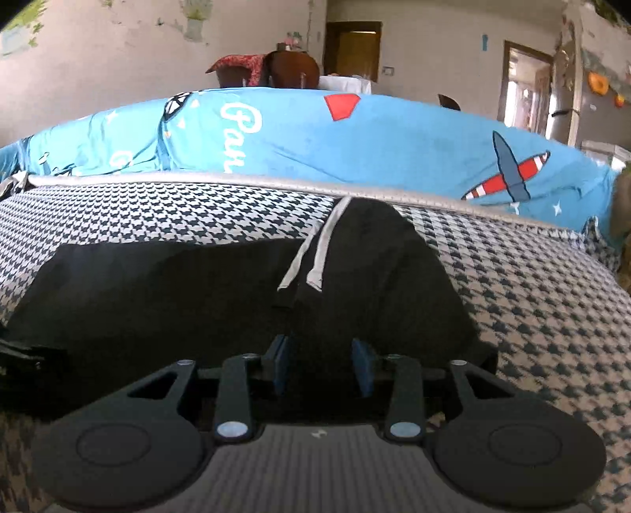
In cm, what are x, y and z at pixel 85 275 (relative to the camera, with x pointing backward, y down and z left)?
(-20.8, 0.1, 21.2)

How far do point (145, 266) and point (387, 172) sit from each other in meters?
0.361

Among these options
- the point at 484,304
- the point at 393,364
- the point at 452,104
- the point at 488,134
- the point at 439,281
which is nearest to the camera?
the point at 393,364

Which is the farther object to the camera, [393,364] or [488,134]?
[488,134]

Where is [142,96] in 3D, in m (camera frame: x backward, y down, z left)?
(-1.225, -1.015, 1.000)

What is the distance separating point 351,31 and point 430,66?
125.4 cm

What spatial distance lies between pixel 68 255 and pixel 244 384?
29.5 cm

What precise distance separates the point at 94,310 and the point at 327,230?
0.635 feet

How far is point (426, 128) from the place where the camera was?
1.315 ft

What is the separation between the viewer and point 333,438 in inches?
2.11

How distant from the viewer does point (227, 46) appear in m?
1.581

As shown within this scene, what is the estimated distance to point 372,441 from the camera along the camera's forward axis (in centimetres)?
5.2

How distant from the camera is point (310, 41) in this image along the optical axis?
2377mm

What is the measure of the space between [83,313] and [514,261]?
0.415m

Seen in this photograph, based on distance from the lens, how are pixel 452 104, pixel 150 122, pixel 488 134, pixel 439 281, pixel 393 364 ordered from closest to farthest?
pixel 393 364, pixel 439 281, pixel 488 134, pixel 150 122, pixel 452 104

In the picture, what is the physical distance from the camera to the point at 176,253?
0.241 meters

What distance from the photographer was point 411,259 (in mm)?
200

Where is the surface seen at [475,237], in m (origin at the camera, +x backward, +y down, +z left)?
(-0.318, -0.044, -0.191)

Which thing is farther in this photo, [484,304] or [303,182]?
[303,182]

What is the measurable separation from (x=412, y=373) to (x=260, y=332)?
118mm

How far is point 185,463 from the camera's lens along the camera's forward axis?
43 mm

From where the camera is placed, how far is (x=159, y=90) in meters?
1.307

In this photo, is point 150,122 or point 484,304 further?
point 150,122
